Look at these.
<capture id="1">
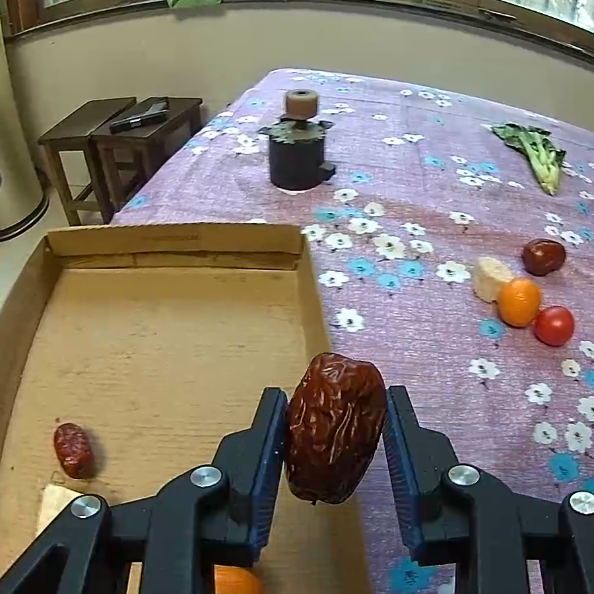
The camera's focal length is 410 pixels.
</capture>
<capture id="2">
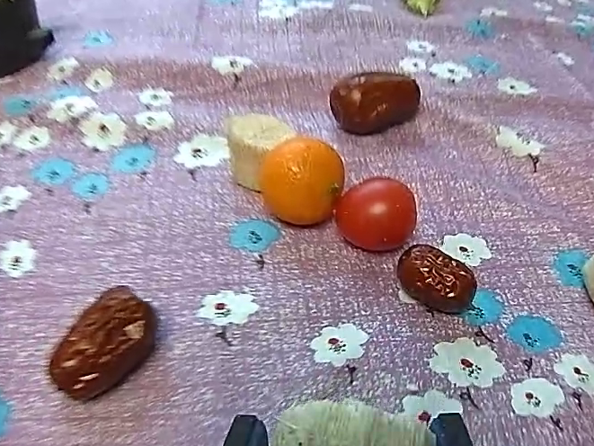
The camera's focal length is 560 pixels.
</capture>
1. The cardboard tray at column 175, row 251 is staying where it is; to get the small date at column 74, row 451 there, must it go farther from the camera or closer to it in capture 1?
farther
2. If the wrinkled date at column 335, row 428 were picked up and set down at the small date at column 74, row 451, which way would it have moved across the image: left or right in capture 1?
left
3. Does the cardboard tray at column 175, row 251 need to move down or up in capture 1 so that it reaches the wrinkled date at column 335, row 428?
down
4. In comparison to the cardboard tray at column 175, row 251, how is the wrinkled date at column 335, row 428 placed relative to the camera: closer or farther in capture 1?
closer
